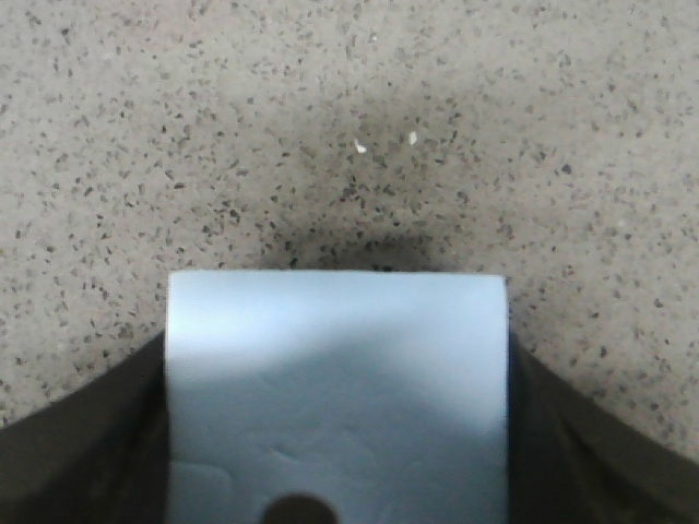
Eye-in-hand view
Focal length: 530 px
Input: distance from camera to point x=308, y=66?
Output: 16.1 cm.
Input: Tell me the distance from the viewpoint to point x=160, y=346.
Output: 9.6 cm.
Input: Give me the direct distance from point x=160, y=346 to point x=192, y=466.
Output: 2.1 cm.
